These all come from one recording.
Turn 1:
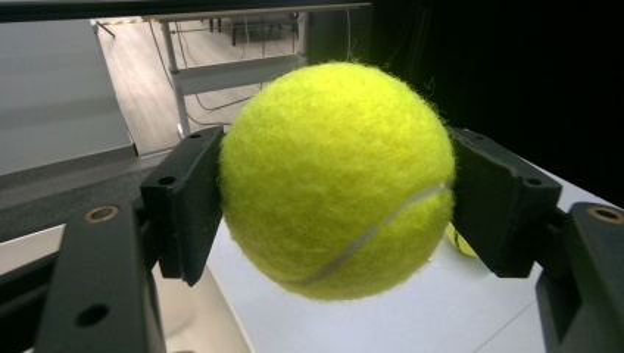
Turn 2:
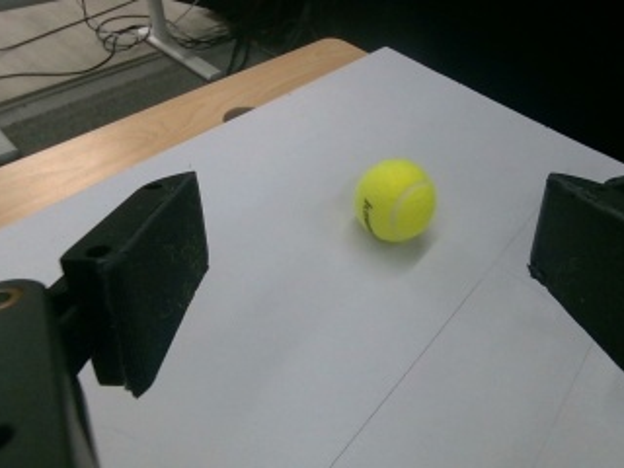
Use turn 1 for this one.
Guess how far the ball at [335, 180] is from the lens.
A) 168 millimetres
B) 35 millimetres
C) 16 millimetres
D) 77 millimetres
D)
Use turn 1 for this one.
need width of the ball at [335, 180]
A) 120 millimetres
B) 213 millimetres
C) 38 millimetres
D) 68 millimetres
D)
